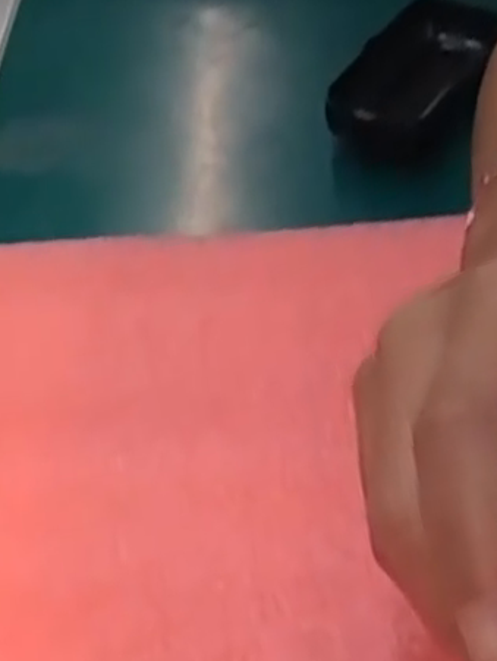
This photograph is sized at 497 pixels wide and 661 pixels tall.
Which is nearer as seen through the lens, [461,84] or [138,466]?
[138,466]

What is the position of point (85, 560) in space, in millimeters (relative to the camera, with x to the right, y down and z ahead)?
(-53, 76, 306)

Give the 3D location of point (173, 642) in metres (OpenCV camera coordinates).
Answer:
(-0.023, 0.097, 0.289)

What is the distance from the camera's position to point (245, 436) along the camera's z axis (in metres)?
0.340

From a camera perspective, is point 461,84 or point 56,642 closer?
point 56,642

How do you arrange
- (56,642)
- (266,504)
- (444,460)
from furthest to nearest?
(266,504) → (56,642) → (444,460)

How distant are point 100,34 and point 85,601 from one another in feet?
1.121

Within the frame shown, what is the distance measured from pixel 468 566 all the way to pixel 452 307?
0.060 meters

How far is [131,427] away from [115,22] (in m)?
0.291

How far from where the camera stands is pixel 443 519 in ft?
0.530

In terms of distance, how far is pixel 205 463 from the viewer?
13.09 inches

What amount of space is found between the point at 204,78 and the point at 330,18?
8.6 centimetres

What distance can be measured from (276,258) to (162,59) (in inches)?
7.57

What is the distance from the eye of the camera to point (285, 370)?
35.9cm

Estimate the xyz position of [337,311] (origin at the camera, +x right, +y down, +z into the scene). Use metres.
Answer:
(0.035, -0.007, 0.378)

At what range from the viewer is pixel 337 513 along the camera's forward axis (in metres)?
0.319

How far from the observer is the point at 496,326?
184mm

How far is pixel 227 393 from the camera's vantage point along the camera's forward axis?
13.89 inches

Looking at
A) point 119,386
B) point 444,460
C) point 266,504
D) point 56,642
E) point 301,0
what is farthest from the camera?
point 301,0

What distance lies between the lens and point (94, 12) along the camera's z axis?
0.547 m

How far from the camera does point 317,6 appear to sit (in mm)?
558

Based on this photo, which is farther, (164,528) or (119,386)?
(119,386)

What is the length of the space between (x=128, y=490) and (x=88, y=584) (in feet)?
0.123
